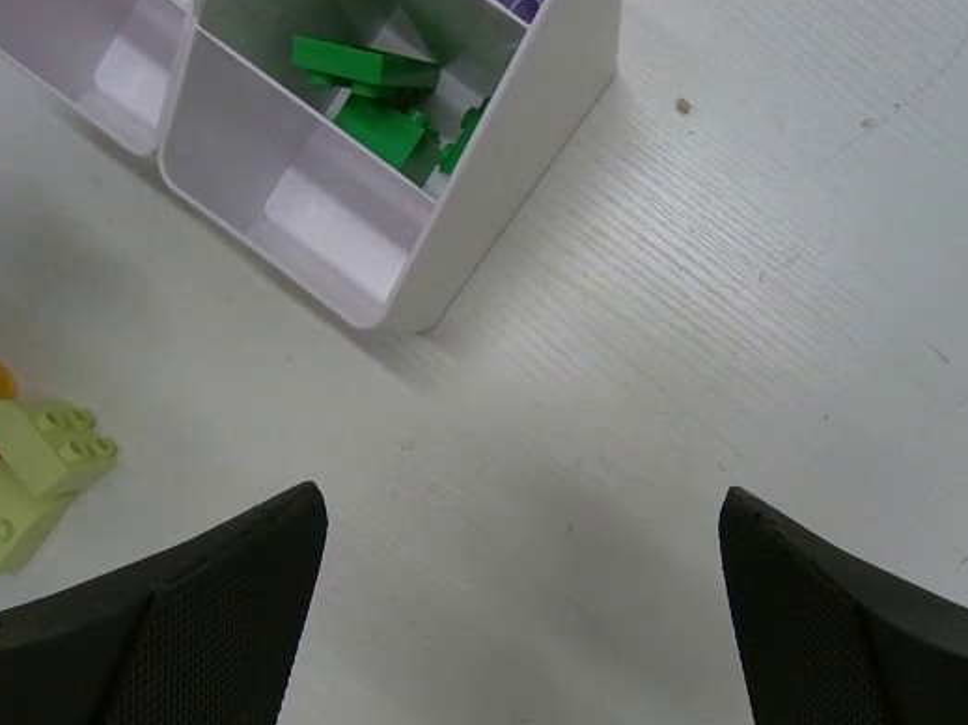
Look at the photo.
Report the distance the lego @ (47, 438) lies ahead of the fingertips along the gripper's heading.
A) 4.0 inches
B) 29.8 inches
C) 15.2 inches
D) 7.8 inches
A

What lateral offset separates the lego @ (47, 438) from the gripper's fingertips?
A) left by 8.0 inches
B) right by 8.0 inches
A

